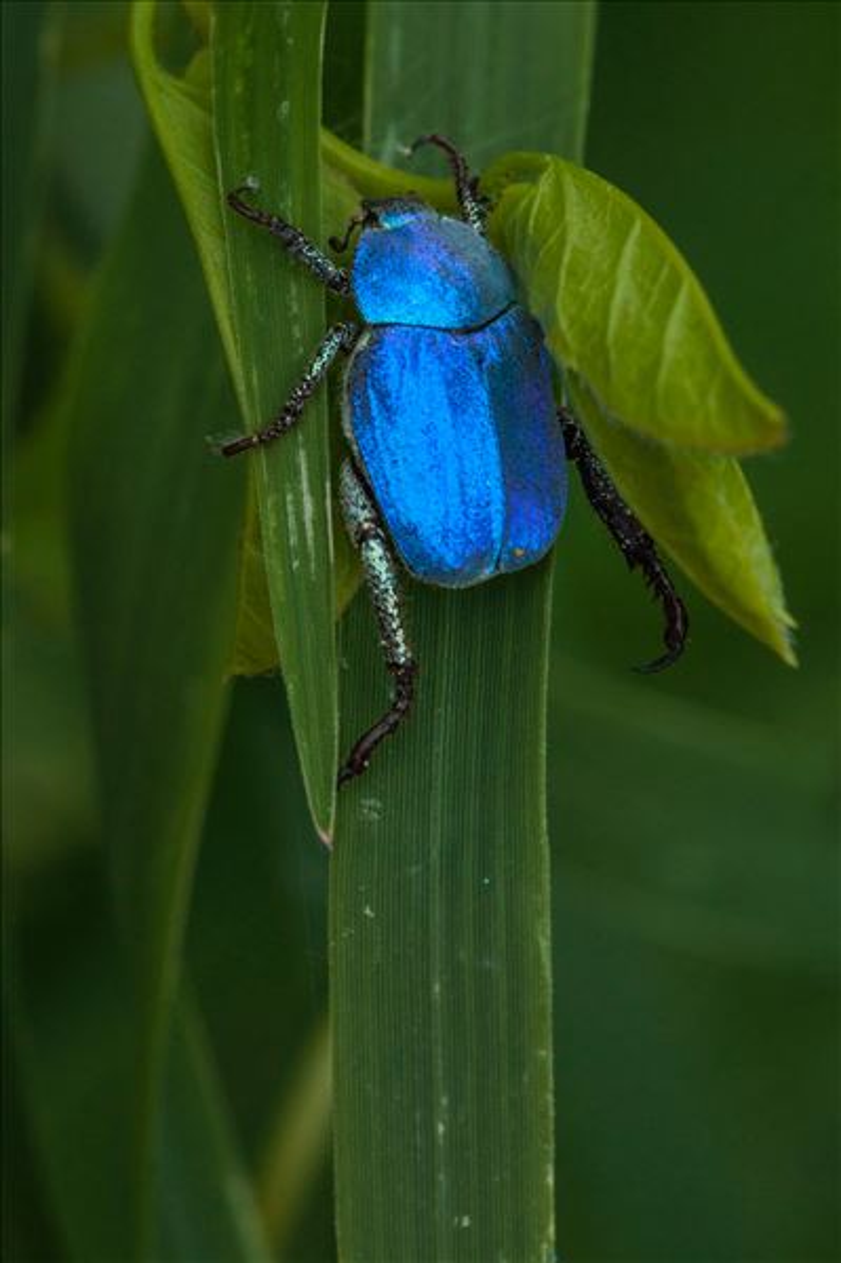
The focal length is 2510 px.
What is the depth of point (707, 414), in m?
0.049
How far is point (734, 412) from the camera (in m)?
0.049
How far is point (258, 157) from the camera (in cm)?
5.9
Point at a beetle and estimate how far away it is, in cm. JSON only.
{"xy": [443, 418], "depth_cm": 5.9}
